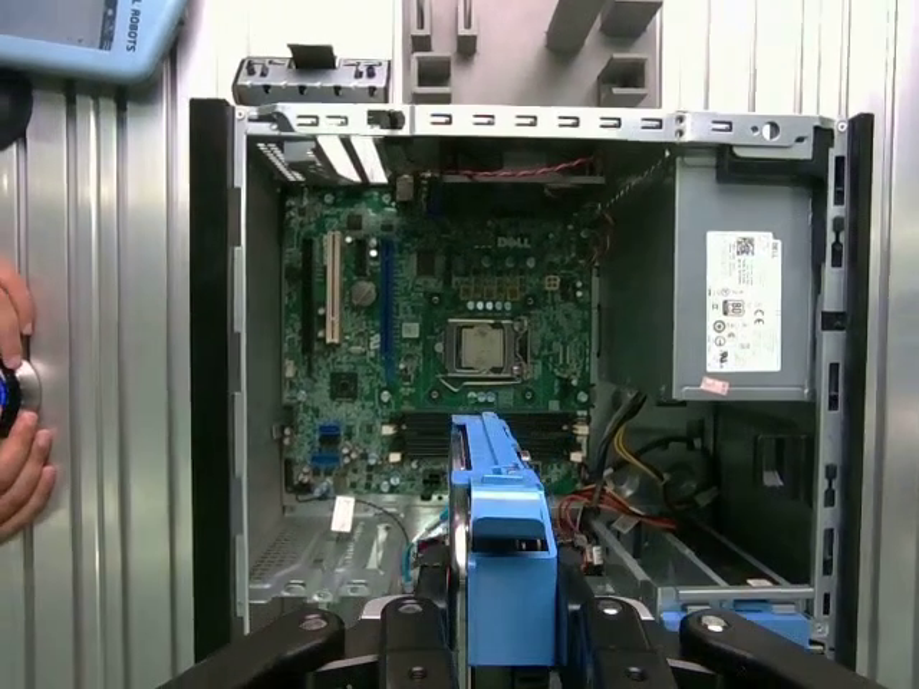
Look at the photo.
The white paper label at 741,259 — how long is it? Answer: About 7.6 cm.
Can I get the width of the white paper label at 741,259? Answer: About 4.1 cm across.
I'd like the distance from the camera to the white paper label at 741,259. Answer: Around 31.1 cm.
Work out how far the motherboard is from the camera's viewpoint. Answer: Looks like 44.5 cm.
